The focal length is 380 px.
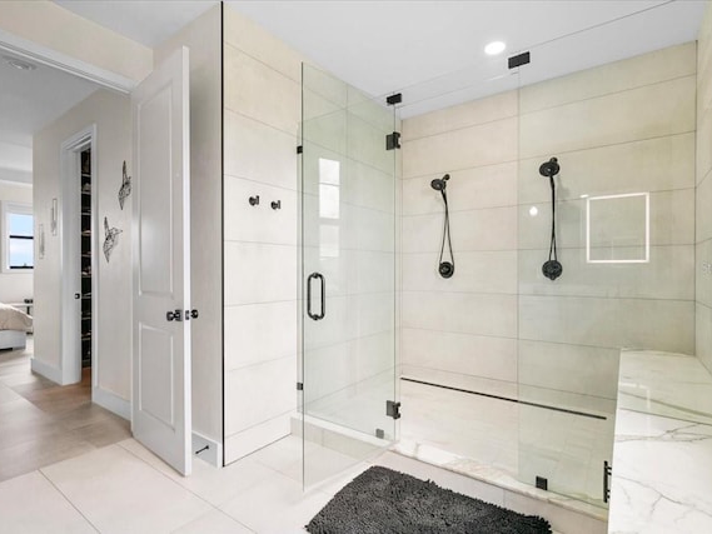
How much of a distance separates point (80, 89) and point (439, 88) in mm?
3019

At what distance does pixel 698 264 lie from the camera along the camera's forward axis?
1956 mm

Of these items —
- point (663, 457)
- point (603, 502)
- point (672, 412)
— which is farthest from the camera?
point (603, 502)

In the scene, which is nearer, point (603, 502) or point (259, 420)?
point (603, 502)

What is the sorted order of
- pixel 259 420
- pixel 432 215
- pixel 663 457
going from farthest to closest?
pixel 432 215 > pixel 259 420 > pixel 663 457

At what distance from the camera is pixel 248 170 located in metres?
2.37

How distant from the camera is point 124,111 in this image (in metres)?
2.99

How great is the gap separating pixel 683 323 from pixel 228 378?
2541 mm

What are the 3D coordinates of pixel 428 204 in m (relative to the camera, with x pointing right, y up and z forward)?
(0.65, 0.56, 3.40)

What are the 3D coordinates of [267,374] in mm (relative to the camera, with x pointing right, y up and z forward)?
(-572, -693, 2476)

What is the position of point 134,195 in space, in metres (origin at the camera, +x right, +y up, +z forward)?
(-1.45, 0.47, 2.54)

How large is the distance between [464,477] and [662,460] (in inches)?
42.3

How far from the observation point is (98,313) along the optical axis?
10.9 feet

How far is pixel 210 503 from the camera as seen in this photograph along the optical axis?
1848 mm

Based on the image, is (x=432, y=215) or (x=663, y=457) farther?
(x=432, y=215)

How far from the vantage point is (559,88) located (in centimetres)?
209

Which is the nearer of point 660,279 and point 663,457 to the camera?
point 663,457

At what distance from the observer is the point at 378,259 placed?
8.27ft

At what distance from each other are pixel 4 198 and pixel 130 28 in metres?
6.43

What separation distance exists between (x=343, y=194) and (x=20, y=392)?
3.53 meters

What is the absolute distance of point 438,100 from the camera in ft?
9.25

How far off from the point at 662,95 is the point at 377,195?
1669 millimetres

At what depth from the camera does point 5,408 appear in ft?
10.1
